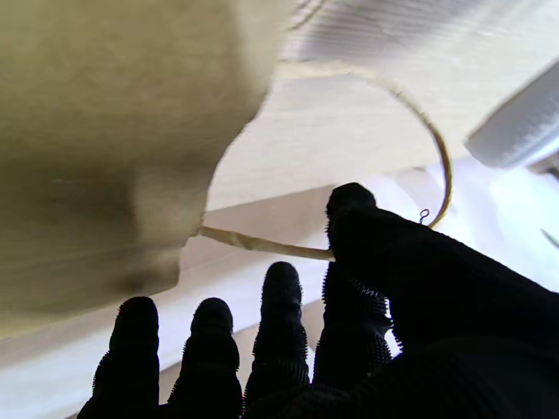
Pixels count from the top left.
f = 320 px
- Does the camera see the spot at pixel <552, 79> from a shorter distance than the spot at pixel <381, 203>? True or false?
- true
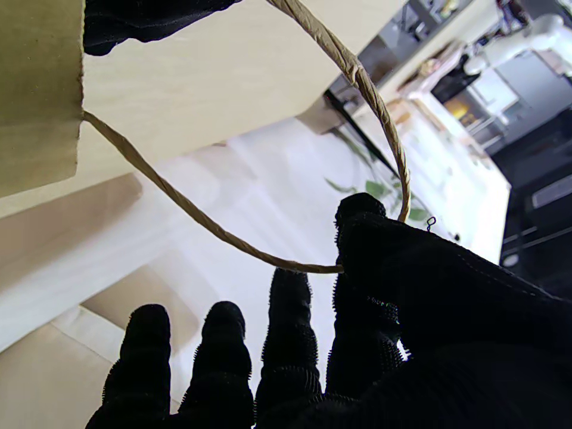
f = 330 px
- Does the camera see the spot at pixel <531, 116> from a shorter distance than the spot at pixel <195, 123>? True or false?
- false
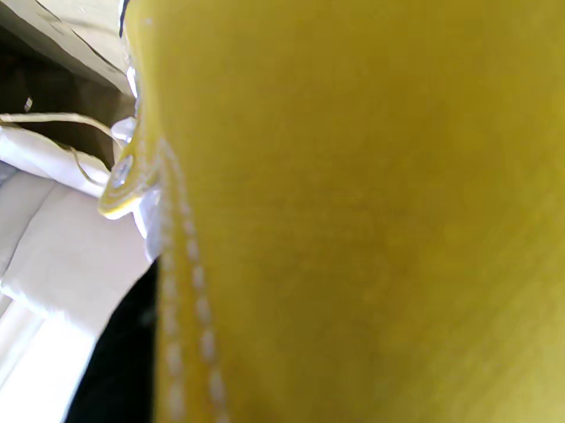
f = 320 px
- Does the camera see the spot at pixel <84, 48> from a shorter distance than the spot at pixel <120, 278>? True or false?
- true
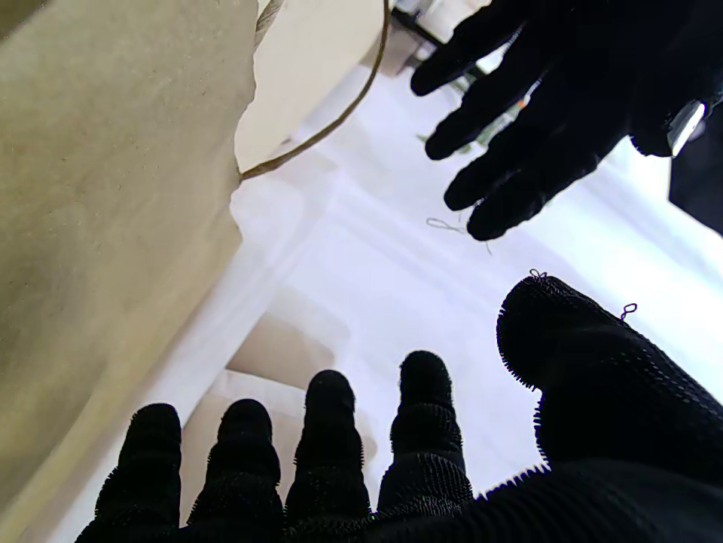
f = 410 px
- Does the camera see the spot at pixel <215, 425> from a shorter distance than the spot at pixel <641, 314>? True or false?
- true
